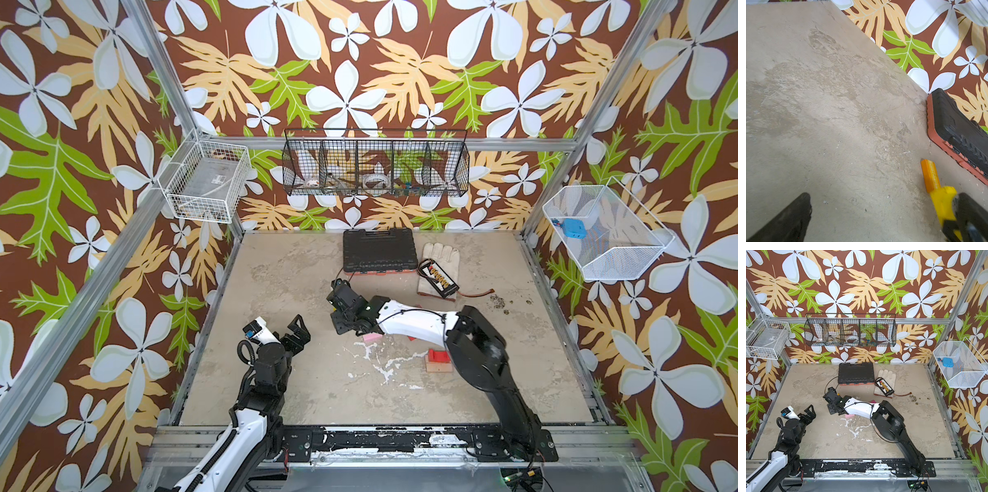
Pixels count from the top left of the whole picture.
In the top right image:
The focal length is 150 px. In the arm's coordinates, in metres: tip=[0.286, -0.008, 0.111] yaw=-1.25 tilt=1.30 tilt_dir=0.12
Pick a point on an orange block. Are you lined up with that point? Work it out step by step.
Orange block: pixel (930, 175)
Spot straight below the gripper: (822, 230)
Error right in the image ≈ 0.174 m
Error up in the image ≈ 0.094 m
Image right, in the arm's axes = (cos(yaw), sin(yaw)) = (cos(-1.25), sin(-1.25)) = (0.315, -0.949)
Image up, in the arm's axes = (-sin(yaw), cos(yaw)) = (0.949, 0.315)
Move = error right · image right + error up · image up = 0.174 · (0.315, -0.949) + 0.094 · (0.949, 0.315) = (0.144, -0.136) m
Goal = tip + move = (0.286, -0.008) + (0.144, -0.136) = (0.430, -0.144) m
Length of the move = √(0.144² + (-0.136)²) = 0.198 m
Lined up (within 0.02 m)? 0.198 ≥ 0.02, so no
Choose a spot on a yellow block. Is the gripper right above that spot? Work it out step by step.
Yellow block: pixel (944, 202)
Spot straight below the gripper: (822, 230)
Error right in the image ≈ 0.143 m
Error up in the image ≈ 0.036 m
Image right, in the arm's axes = (cos(yaw), sin(yaw)) = (cos(-1.25), sin(-1.25)) = (0.315, -0.949)
Image up, in the arm's axes = (-sin(yaw), cos(yaw)) = (0.949, 0.315)
Move = error right · image right + error up · image up = 0.143 · (0.315, -0.949) + 0.036 · (0.949, 0.315) = (0.079, -0.124) m
Goal = tip + move = (0.286, -0.008) + (0.079, -0.124) = (0.365, -0.132) m
Length of the move = √(0.079² + (-0.124)²) = 0.147 m
Lined up (within 0.02 m)? 0.147 ≥ 0.02, so no
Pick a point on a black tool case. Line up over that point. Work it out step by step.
Black tool case: pixel (963, 134)
Spot straight below the gripper: (822, 230)
Error right in the image ≈ 0.286 m
Error up in the image ≈ 0.207 m
Image right, in the arm's axes = (cos(yaw), sin(yaw)) = (cos(-1.25), sin(-1.25)) = (0.315, -0.949)
Image up, in the arm's axes = (-sin(yaw), cos(yaw)) = (0.949, 0.315)
Move = error right · image right + error up · image up = 0.286 · (0.315, -0.949) + 0.207 · (0.949, 0.315) = (0.287, -0.206) m
Goal = tip + move = (0.286, -0.008) + (0.287, -0.206) = (0.573, -0.214) m
Length of the move = √(0.287² + (-0.206)²) = 0.353 m
Lined up before moving (within 0.02 m)? 0.353 ≥ 0.02, so no
